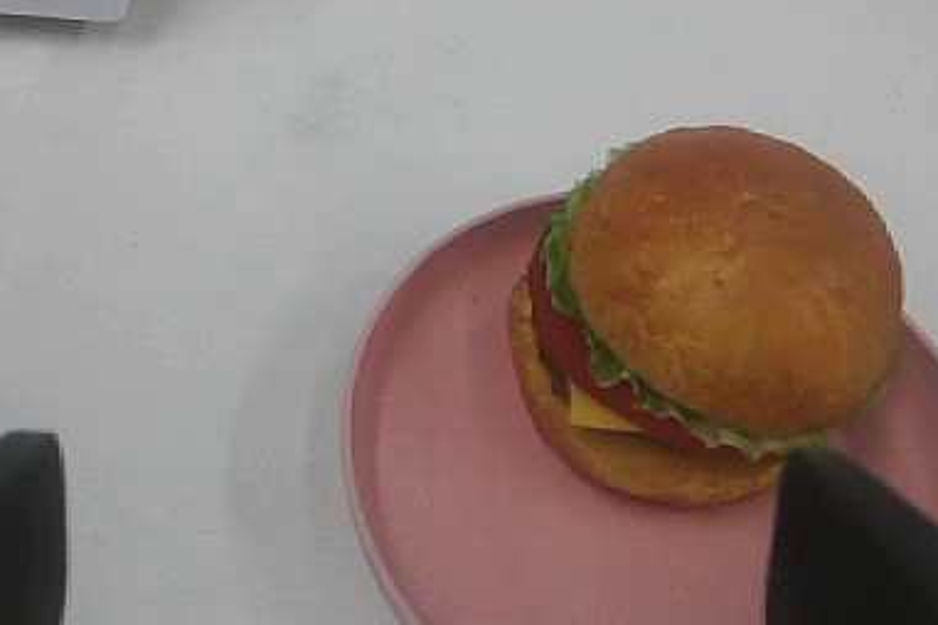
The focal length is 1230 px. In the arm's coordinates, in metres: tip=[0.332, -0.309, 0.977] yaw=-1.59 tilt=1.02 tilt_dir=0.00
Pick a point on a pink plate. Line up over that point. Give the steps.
Pink plate: at (459, 522)
Where the gripper would land: below the image
Gap right in the image: about 0.008 m
Gap up in the image: about 0.100 m
Image right, in the arm's axes = (cos(yaw), sin(yaw)) = (cos(-1.59), sin(-1.59)) = (-0.019, -1.000)
Image up, in the arm's axes = (-sin(yaw), cos(yaw)) = (1.000, -0.019)
Move = gap right * image right + gap up * image up = 0.008 * (-0.019, -1.000) + 0.100 * (1.000, -0.019) = (0.100, -0.010) m
New position = tip + move = (0.332, -0.309) + (0.100, -0.010) = (0.432, -0.319) m
Length of the move = sqrt(0.100^2 + (-0.010)^2) = 0.100 m
Lined up before the move (within 0.02 m)? 0.100 >= 0.02, so no
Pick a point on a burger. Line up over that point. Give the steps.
Burger: at (715, 316)
Where the gripper would land: below the image
Gap right in the image: about 0.075 m
Gap up in the image: about 0.127 m
Image right, in the arm's axes = (cos(yaw), sin(yaw)) = (cos(-1.59), sin(-1.59)) = (-0.019, -1.000)
Image up, in the arm's axes = (-sin(yaw), cos(yaw)) = (1.000, -0.019)
Move = gap right * image right + gap up * image up = 0.075 * (-0.019, -1.000) + 0.127 * (1.000, -0.019) = (0.126, -0.077) m
New position = tip + move = (0.332, -0.309) + (0.126, -0.077) = (0.458, -0.386) m
Length of the move = sqrt(0.126^2 + (-0.077)^2) = 0.148 m
Lined up before the move (within 0.02 m)? 0.148 >= 0.02, so no
